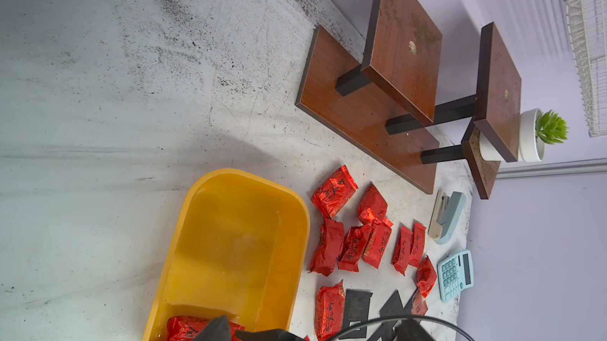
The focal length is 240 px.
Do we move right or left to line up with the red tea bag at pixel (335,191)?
right
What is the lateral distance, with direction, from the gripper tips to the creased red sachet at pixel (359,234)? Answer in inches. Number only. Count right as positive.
3.3
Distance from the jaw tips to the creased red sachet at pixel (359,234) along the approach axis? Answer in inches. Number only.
12.7
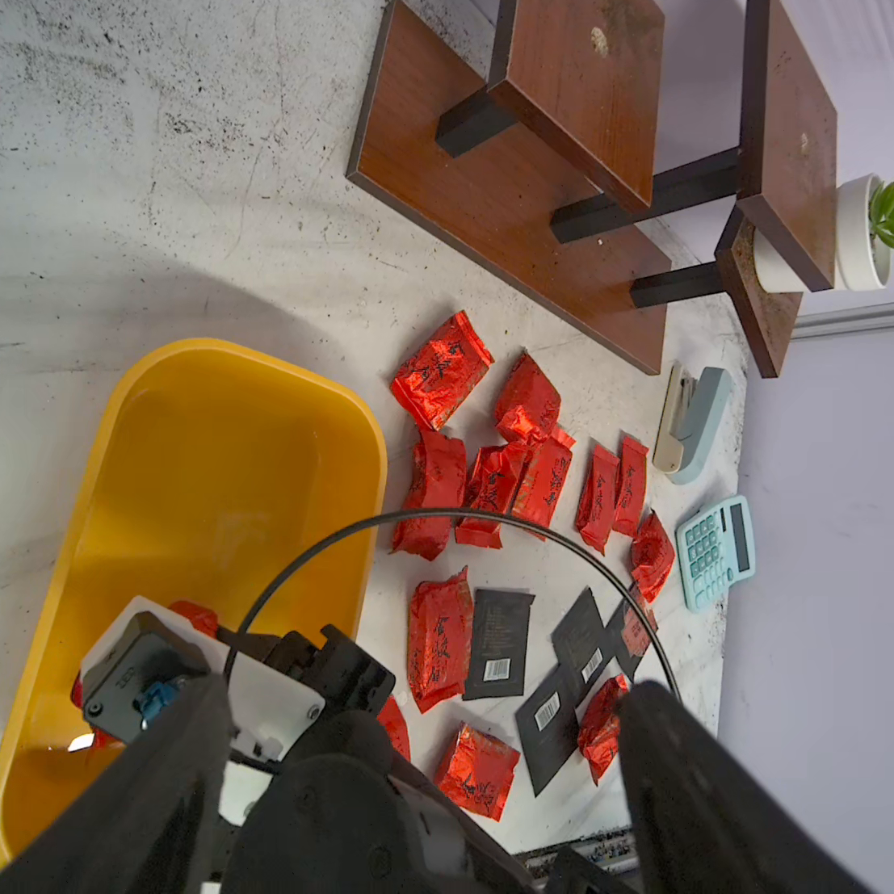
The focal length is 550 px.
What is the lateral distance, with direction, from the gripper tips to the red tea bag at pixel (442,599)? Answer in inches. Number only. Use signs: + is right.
0.3
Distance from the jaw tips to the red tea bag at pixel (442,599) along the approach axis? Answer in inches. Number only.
10.3
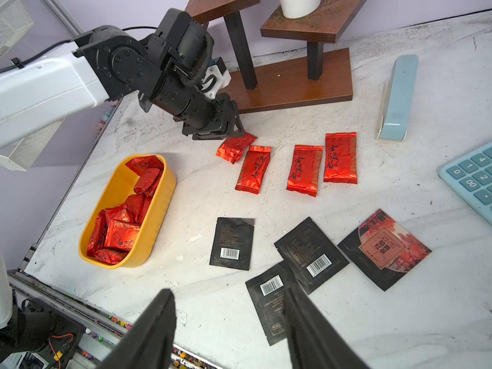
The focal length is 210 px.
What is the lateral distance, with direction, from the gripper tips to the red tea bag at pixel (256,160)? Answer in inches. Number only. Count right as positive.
2.4
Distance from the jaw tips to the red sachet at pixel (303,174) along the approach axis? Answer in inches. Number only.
11.7
